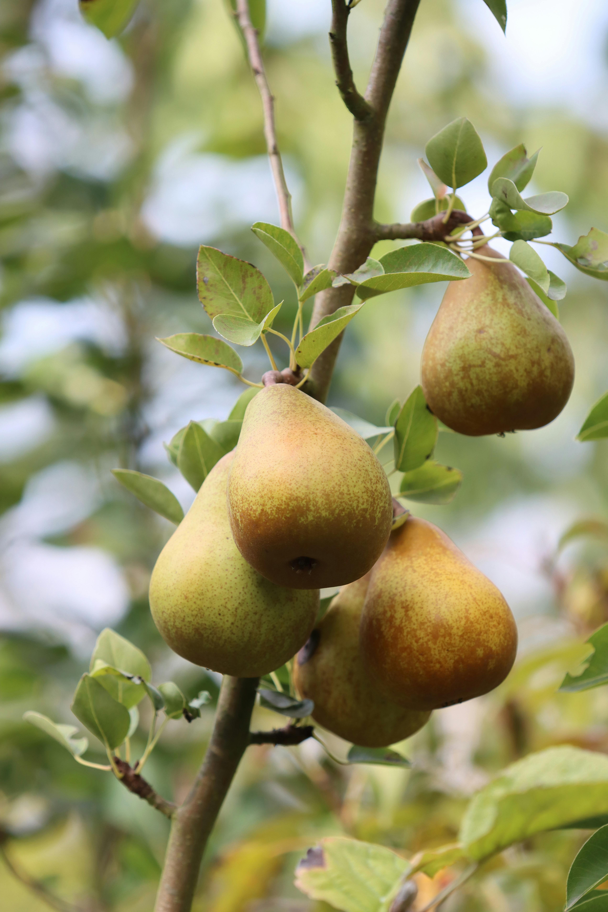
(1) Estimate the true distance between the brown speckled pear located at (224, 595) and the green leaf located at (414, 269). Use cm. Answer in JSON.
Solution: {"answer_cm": 16.1}
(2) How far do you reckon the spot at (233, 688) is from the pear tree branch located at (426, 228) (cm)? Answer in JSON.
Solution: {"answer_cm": 23.9}
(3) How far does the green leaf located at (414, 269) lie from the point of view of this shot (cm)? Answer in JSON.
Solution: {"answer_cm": 51.4}
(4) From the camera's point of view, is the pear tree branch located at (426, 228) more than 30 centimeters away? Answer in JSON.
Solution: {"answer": true}
